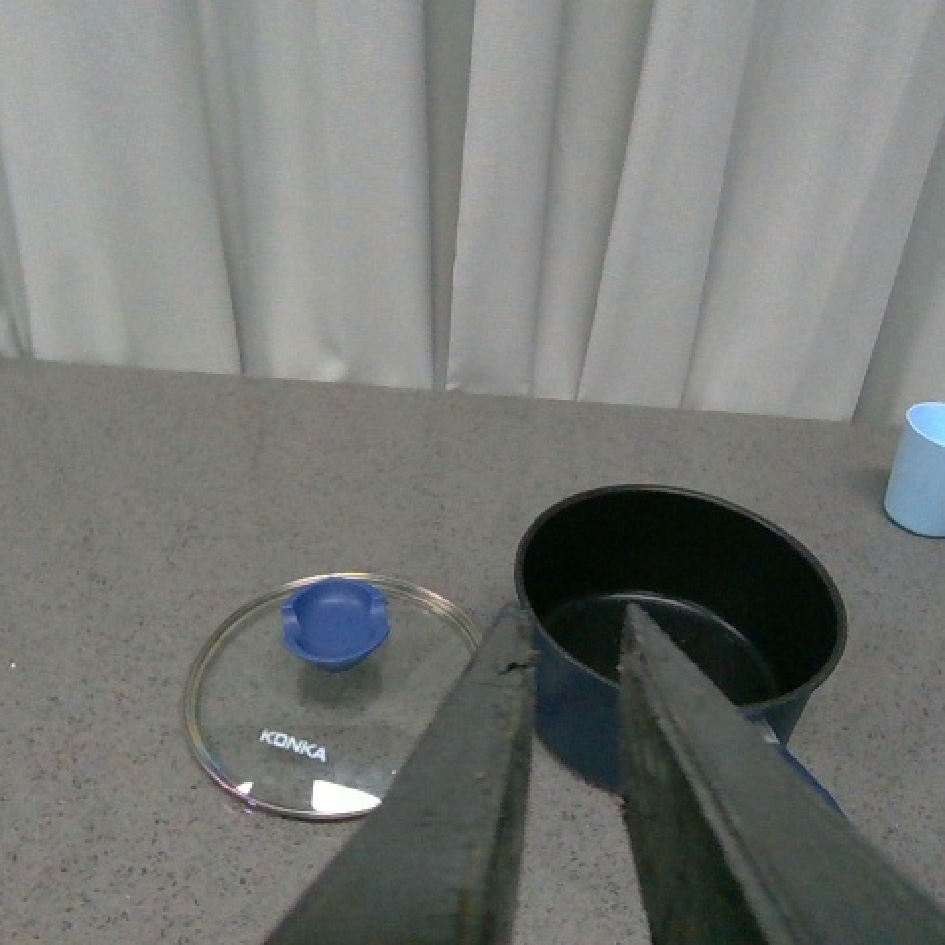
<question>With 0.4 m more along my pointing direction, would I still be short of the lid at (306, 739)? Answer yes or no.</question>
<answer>no</answer>
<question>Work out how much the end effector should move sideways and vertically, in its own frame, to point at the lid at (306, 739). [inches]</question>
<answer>left: 4.2 in, then down: 9.9 in</answer>
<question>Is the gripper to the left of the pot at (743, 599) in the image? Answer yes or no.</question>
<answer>yes</answer>
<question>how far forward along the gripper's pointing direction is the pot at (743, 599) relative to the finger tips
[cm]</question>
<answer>29.6 cm</answer>
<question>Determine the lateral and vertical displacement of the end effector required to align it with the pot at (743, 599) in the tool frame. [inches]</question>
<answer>right: 5.6 in, then down: 9.0 in</answer>
